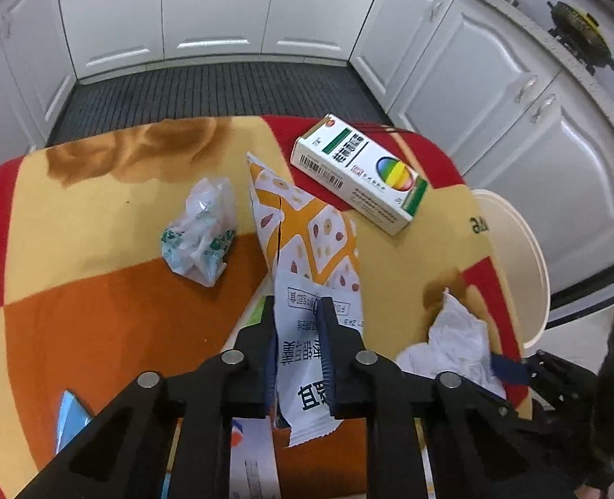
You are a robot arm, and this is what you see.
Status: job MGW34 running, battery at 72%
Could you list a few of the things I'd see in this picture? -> packet, small box, crumpled wrappers, table, cabinets
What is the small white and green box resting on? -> the patterned tabletop
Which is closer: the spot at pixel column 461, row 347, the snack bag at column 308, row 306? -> snack bag at column 308, row 306
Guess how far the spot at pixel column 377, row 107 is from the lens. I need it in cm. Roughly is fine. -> 112
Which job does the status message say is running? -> The status message says job MGW34 is running.
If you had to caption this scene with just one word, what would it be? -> Grasping
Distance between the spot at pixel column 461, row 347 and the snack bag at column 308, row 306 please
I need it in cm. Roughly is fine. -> 14
